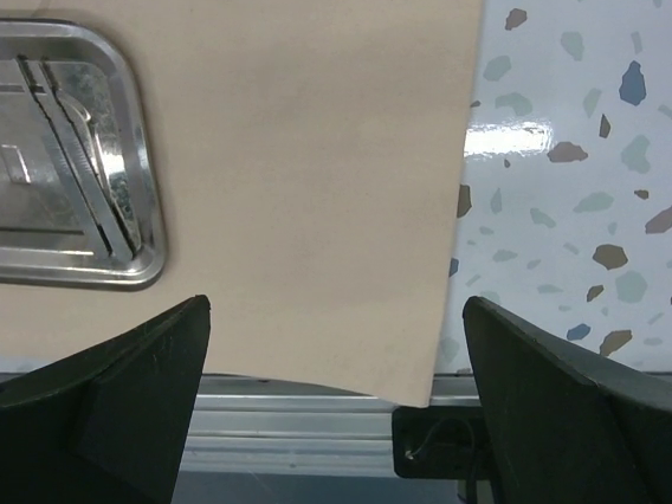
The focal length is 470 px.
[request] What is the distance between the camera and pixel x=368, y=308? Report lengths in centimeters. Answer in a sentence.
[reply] The depth of pixel x=368, y=308 is 30.7 cm.
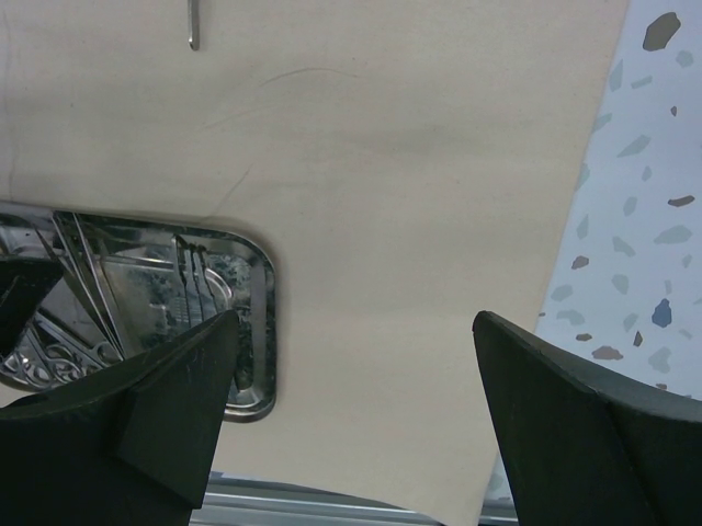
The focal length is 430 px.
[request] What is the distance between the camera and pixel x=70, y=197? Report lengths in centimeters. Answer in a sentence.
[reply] The depth of pixel x=70, y=197 is 28.7 cm.
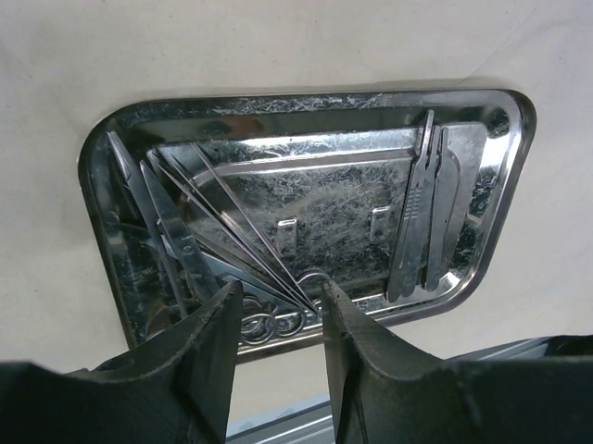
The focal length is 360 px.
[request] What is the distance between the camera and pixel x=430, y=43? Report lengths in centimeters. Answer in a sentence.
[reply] The depth of pixel x=430, y=43 is 17.9 cm.
